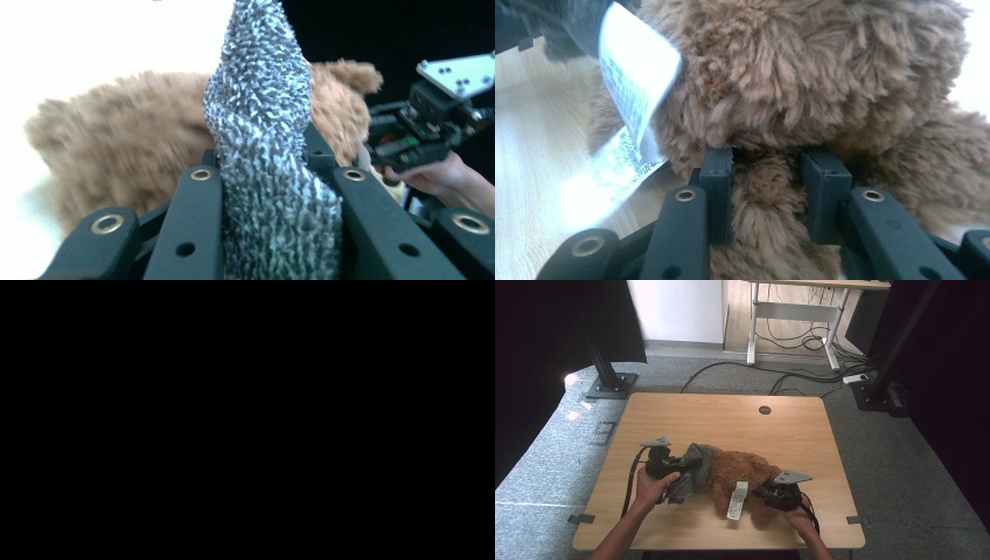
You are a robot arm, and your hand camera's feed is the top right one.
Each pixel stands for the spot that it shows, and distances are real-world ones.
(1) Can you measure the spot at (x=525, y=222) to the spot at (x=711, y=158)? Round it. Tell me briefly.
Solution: ~18 cm
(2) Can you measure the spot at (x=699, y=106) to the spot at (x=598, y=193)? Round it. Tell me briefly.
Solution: ~14 cm
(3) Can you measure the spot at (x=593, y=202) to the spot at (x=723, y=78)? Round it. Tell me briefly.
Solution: ~16 cm
